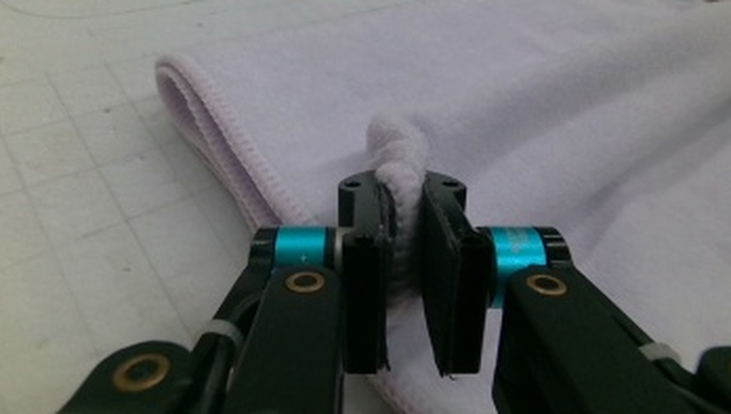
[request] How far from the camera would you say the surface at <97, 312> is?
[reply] 11.5 cm or so.
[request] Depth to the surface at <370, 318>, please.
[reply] 8.0 cm from the camera.
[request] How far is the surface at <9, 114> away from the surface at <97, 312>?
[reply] About 8.1 cm.
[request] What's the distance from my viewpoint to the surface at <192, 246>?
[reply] Estimated at 13.3 cm.
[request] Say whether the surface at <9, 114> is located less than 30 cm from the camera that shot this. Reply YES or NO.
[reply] YES
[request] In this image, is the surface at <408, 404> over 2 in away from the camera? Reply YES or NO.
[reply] YES
